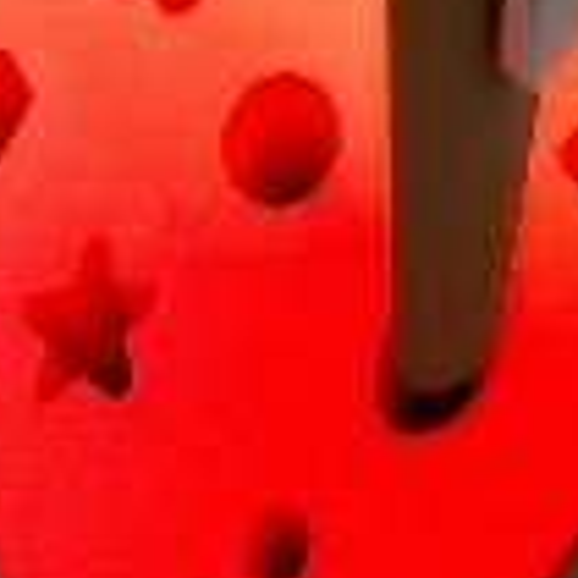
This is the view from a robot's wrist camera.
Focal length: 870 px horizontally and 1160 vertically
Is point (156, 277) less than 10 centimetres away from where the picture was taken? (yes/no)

No

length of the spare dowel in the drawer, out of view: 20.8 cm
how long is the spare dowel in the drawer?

the spare dowel in the drawer is 20.8 cm long.

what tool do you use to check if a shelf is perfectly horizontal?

a spirit level

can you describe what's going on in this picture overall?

it's a blurry close-up of a bright red surface with several cut-out holes, including a star and a rounded one. a long brown piece comes down from the top and its lower end sits in one of the holes. a bit of something pale grey shows in the top right corner.

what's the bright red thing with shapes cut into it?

it looks like a board with shaped holes, like part of a shape-sorting toy.

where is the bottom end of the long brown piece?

in a hole in the red surface

